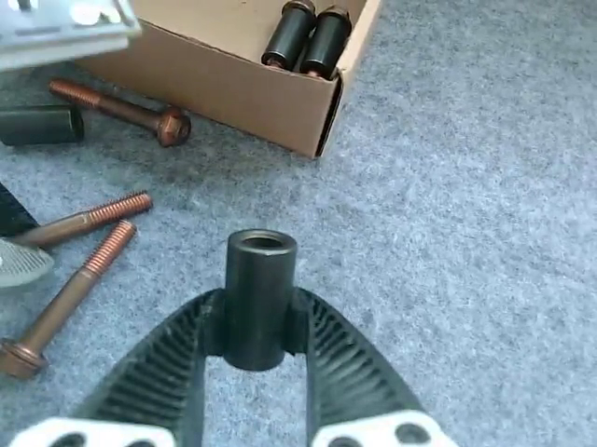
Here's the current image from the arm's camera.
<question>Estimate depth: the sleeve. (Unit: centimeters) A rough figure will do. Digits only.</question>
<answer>11</answer>
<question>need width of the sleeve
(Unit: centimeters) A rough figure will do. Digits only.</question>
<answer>2</answer>
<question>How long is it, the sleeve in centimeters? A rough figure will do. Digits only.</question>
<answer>4</answer>
